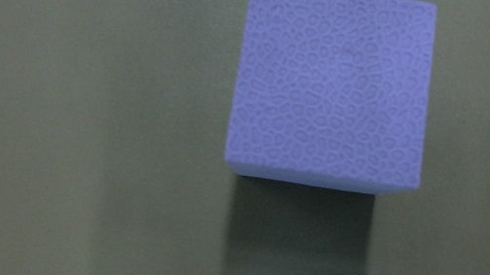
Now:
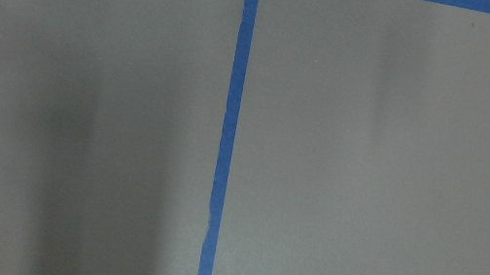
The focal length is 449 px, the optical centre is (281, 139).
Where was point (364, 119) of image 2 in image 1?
out of view
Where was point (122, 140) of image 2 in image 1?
out of view
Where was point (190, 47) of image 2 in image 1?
out of view
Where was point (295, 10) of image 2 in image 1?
out of view
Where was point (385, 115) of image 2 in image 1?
out of view
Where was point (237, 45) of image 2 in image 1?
out of view
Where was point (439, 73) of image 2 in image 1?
out of view
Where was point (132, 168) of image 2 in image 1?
out of view
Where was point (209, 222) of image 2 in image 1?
out of view
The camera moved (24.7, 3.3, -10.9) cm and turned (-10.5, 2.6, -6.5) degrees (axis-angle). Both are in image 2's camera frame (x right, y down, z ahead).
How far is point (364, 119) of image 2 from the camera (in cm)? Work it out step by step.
Match in image 1: out of view, so can't triangulate
Estimated depth ~ 33.1 cm
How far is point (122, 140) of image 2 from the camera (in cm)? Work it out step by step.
Match in image 1: out of view, so can't triangulate
Estimated depth ~ 31.9 cm
